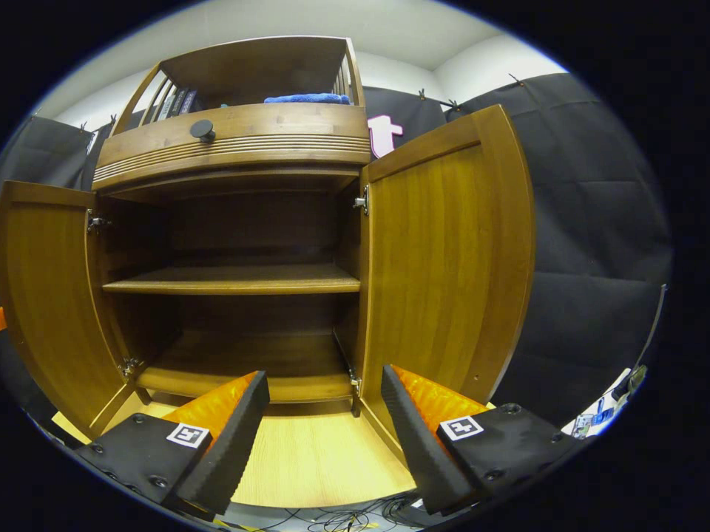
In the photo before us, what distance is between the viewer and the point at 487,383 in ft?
0.512

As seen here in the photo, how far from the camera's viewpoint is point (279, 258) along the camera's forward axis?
2.300ft

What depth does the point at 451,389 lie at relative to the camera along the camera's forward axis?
7.84 inches

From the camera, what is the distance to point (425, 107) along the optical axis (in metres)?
0.980

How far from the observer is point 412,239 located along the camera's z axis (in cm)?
28.2

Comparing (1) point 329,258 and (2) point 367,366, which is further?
(1) point 329,258

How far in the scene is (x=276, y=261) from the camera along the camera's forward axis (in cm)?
70.2

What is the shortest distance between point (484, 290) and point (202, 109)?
88.1 centimetres

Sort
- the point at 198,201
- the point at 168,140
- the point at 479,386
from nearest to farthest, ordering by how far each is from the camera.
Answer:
the point at 479,386 < the point at 168,140 < the point at 198,201

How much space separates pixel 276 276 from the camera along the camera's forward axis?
461 mm

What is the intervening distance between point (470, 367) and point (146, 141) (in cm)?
64.1

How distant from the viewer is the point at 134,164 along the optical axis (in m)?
0.255

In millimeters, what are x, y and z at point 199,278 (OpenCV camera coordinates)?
(-325, 30, 414)

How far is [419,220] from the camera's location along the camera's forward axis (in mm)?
264

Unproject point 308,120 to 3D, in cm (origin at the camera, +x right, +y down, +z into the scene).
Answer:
(-7.2, -30.2, 34.3)

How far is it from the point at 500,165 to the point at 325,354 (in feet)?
2.184

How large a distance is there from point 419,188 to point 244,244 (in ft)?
1.932

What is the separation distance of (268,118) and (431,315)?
1.440 feet

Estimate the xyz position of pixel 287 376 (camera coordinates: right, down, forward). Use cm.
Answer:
(-16.1, 31.8, 51.3)

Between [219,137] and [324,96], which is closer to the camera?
[219,137]

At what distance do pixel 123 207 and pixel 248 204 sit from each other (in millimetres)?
386

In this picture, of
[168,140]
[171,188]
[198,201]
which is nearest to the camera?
[168,140]

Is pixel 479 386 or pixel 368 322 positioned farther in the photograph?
pixel 368 322
